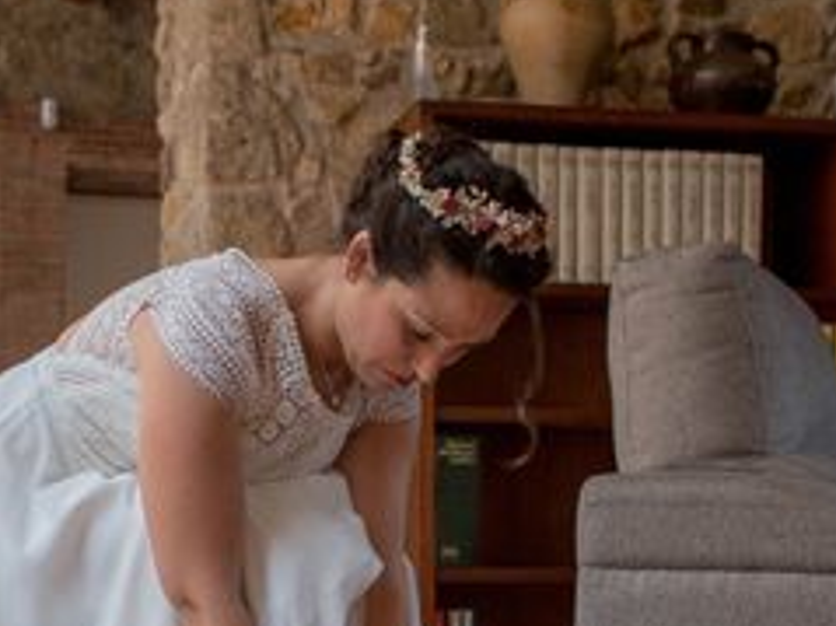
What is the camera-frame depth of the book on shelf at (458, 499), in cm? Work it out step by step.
Edge pixels: (460, 435), (456, 565)
Real size across the line of sight: about 29.4 cm
Size in pixels = sqrt((460 - 456)^2 + (565 - 435)^2) = 130 px
Focal length: about 1720 px
Distance = focal length * real size / size in pixels = 1720 * 29.4 / 130 = 389.0 cm
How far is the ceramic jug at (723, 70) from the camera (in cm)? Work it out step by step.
Edge pixels: (668, 69), (779, 69)
Real size across the line of sight: about 25.8 cm
Size in pixels = 779 - 668 = 111 px
Distance = focal length * real size / size in pixels = 1720 * 25.8 / 111 = 399.8 cm
